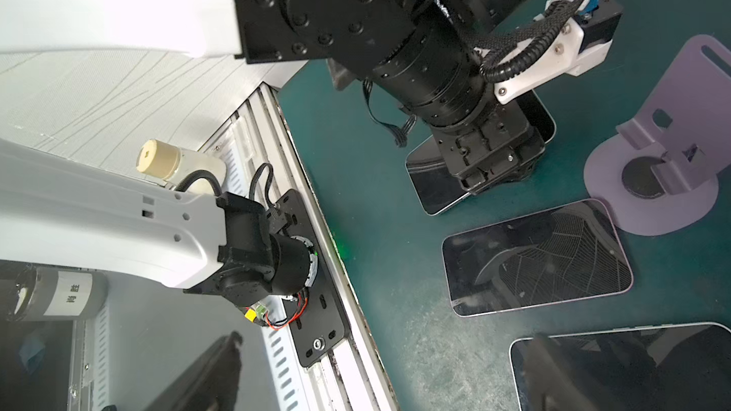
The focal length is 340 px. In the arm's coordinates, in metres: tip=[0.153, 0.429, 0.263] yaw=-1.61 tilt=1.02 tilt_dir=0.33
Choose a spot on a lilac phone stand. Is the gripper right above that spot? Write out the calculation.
Lilac phone stand: pixel (711, 109)
Going straight down, the gripper lands at: (527, 342)
Gap right in the picture ≈ 0.136 m
Gap up in the picture ≈ 0.111 m
Picture right, in the arm's axes = (cos(yaw), sin(yaw)) = (cos(-1.61), sin(-1.61)) = (-0.039, -0.999)
Picture up, in the arm's axes = (-sin(yaw), cos(yaw)) = (0.999, -0.039)
Move = gap right × picture right + gap up × picture up = 0.136 × (-0.039, -0.999) + 0.111 × (0.999, -0.039) = (0.106, -0.140) m
New position = tip + move = (0.153, 0.429) + (0.106, -0.140) = (0.259, 0.289) m
Length of the move = √(0.106² + (-0.140)²) = 0.176 m
Lined up (within 0.02 m)? 0.176 ≥ 0.02, so no
